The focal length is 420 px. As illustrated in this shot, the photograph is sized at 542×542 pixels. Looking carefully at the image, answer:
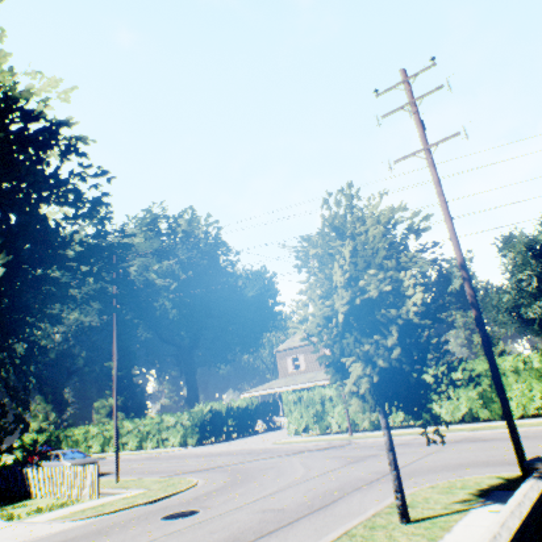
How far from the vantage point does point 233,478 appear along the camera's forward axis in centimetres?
1773

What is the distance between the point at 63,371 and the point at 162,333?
2130 centimetres

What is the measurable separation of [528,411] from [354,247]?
1829 centimetres

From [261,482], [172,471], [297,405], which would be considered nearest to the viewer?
[261,482]

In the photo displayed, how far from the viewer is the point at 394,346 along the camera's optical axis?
7974 mm

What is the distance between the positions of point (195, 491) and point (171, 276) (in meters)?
49.8

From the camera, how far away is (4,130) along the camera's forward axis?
343 centimetres

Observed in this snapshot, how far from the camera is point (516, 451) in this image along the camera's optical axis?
1003 cm

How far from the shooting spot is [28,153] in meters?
4.21

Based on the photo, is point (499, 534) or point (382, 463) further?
point (382, 463)

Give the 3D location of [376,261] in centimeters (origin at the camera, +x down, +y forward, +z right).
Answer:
(-23, 902, 228)

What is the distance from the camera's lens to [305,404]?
3048 centimetres

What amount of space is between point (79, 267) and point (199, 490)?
598 inches

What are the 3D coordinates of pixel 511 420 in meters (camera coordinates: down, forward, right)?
(3.52, 10.17, 5.70)

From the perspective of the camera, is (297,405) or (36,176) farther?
(297,405)

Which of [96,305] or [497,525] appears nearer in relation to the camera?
[497,525]

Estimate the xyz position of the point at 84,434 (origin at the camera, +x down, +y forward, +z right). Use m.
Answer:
(17.88, 47.89, -20.45)

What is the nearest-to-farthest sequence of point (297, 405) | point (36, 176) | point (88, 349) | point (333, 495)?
1. point (36, 176)
2. point (333, 495)
3. point (297, 405)
4. point (88, 349)

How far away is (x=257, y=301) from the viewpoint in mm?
65368

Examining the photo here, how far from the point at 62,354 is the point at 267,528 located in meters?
70.6

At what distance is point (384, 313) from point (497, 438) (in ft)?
43.4

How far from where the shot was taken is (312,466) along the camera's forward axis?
17709mm

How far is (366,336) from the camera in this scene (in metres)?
8.73
